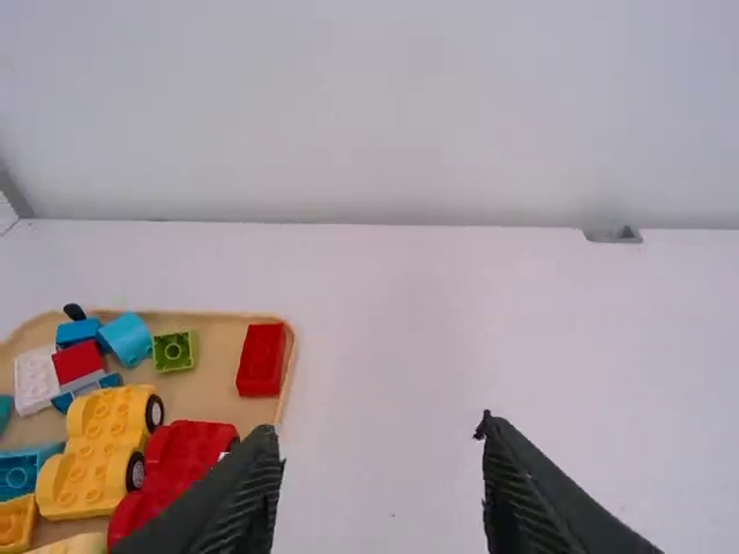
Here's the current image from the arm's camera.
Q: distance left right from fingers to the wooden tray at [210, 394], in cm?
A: 14.2 cm to the left.
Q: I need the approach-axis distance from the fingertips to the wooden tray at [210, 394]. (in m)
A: 0.226 m.
